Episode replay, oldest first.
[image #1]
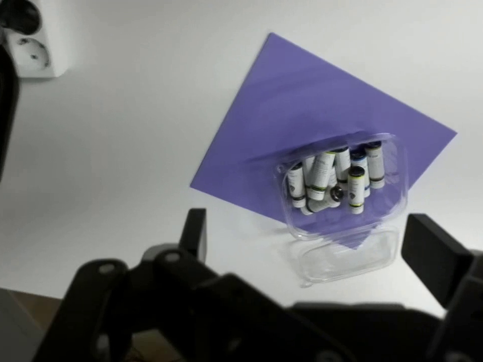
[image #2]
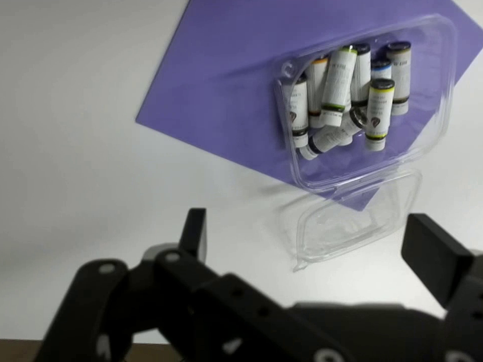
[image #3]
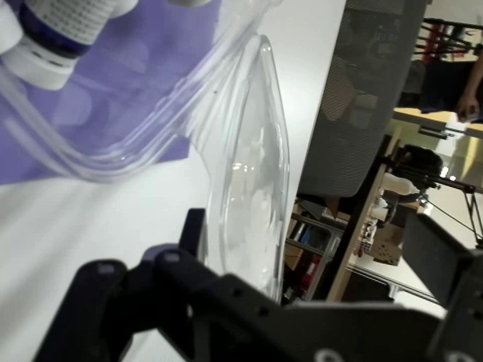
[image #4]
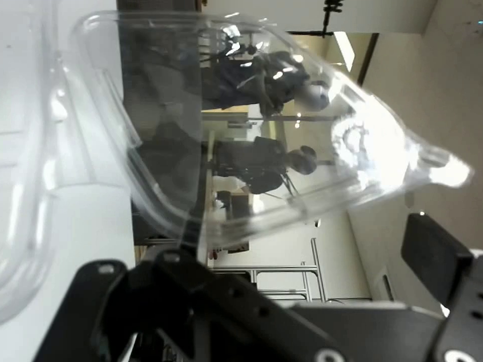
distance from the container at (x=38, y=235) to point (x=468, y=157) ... 314.4 centimetres
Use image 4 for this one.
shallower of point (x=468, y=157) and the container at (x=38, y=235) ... the container at (x=38, y=235)
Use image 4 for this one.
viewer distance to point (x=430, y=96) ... 325.7 centimetres
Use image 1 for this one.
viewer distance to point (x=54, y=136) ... 52.5 centimetres
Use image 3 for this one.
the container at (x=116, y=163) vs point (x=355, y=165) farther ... point (x=355, y=165)
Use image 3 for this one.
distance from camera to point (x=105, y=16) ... 12.1 centimetres
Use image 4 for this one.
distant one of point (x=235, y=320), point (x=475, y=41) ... point (x=475, y=41)
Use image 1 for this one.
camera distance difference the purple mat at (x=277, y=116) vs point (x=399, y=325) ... 43.4 centimetres
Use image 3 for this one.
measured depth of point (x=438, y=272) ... 13.4 centimetres
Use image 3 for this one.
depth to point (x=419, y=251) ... 14.7 centimetres
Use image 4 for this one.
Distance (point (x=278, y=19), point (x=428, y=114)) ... 158.0 centimetres
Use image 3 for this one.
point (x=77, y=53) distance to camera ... 12.5 centimetres
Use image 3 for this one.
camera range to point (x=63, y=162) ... 17.0 centimetres
